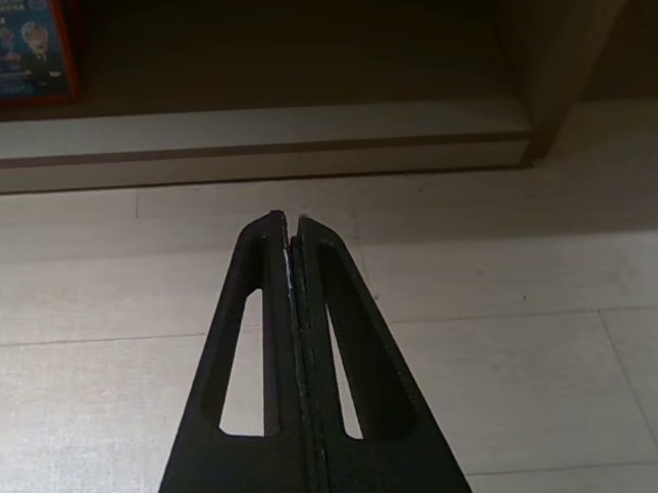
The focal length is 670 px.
Depth-wise, which is further back, the surface at (171, 149) or the surface at (532, 170)? Use a full sentence. -> Of the two, the surface at (171, 149) and the surface at (532, 170), the farther is the surface at (532, 170).
Estimate depth: the surface at (499, 212). [mm] Use a full sentence. -> The surface at (499, 212) sits 983 mm from the camera.
Quick check: how far is the surface at (513, 220) from the surface at (406, 164)? [mm] Use a full sentence. -> A straight line from the surface at (513, 220) to the surface at (406, 164) would be 168 mm long.
is the surface at (406, 164) further away than 500 mm from cam
Return a boolean. -> True
need distance the surface at (171, 149) to the surface at (499, 212)
[mm] Reply in plain English. -> Straight-line distance, the surface at (171, 149) to the surface at (499, 212): 468 mm.
How far does the camera sit from the surface at (513, 220)? [mm] Use a full sentence. -> The distance from the camera to the surface at (513, 220) comes out to 975 mm.
What's the camera depth reading for the surface at (559, 144)? [mm] Use a full sentence. -> The distance from the camera to the surface at (559, 144) is 1075 mm.
